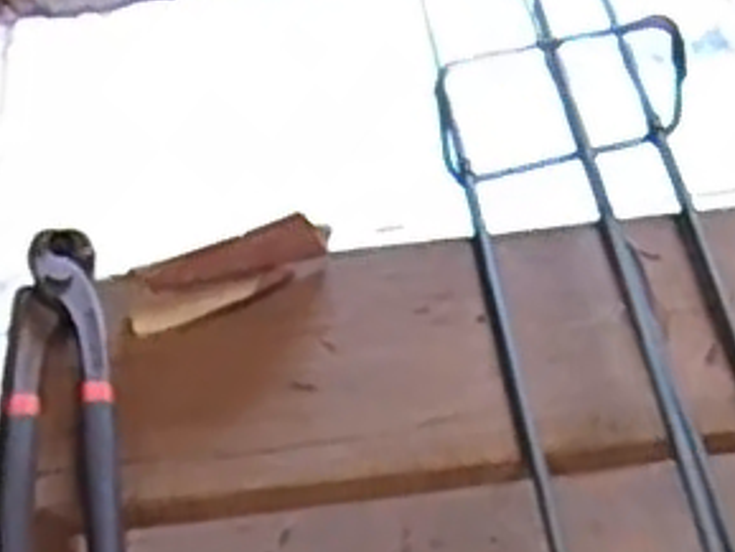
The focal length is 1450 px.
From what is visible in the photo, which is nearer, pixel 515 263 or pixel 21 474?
pixel 21 474

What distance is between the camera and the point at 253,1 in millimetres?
2735

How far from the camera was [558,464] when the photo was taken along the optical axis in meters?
0.594

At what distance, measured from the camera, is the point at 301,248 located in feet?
2.203

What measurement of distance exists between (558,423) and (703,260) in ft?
0.376

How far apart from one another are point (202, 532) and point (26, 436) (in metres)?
0.149

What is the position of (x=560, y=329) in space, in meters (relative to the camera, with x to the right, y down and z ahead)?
(0.085, 0.024, 0.637)

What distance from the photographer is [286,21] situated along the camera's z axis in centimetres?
263.9

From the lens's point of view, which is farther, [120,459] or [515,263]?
[515,263]

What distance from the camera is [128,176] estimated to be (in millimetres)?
2489

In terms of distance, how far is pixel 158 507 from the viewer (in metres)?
0.598

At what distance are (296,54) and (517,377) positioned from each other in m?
2.020

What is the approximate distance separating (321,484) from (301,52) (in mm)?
2059

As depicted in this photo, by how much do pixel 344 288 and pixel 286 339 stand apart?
0.037 metres

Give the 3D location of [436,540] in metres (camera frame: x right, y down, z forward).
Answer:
(0.034, 0.131, 0.720)

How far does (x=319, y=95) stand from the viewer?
2.536 m

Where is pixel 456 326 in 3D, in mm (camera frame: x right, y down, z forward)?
(39, 22, 638)

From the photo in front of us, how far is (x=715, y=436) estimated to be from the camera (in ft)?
1.931

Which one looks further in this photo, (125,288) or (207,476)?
(125,288)

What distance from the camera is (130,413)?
0.633m

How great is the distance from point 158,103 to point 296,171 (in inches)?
10.30
